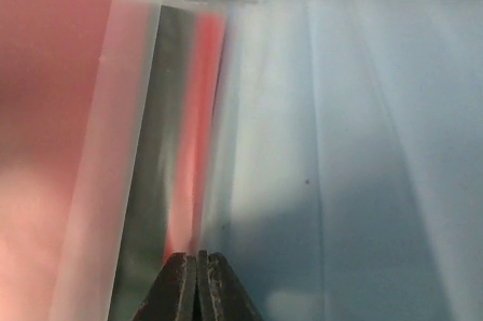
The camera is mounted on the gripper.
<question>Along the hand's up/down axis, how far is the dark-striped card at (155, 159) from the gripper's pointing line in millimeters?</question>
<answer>Up 21 mm</answer>
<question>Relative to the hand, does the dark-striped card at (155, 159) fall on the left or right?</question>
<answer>Left</answer>
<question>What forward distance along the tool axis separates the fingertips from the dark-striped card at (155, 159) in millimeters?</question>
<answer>Roughly 19 mm</answer>
